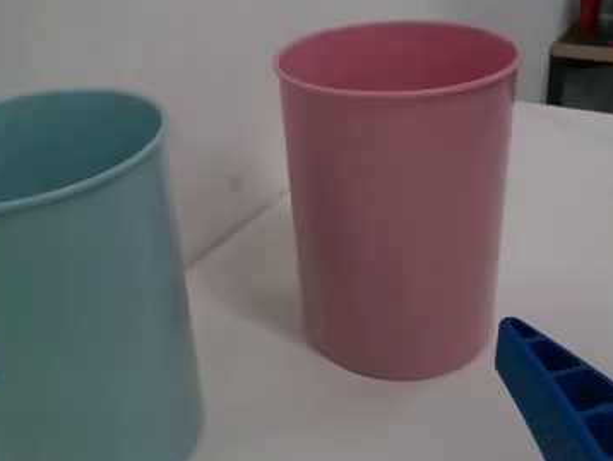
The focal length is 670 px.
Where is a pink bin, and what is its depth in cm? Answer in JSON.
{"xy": [399, 203], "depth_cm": 42.7}
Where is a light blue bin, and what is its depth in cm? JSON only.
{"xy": [55, 321], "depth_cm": 34.7}
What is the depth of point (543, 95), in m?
1.524
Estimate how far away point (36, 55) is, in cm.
46.9
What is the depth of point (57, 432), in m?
0.380
